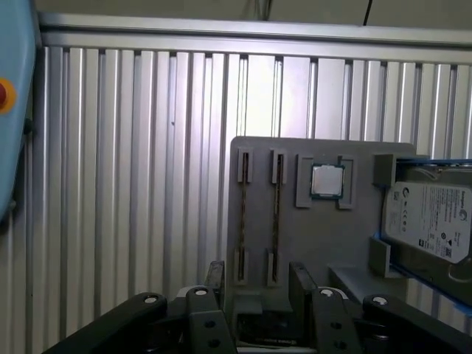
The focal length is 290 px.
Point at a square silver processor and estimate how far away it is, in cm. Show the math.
Location: (327, 176)
Opposite edges: (327, 165), (327, 197)
Size in pixels = 197 - 165 = 32 px
Real size ≈ 3.4 cm
Distance from the camera = focal length · real size / size in pixels = 290 · 3.4 / 32 = 30.8 cm
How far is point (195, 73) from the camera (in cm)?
32.6
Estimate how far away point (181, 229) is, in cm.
33.3
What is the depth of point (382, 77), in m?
0.33
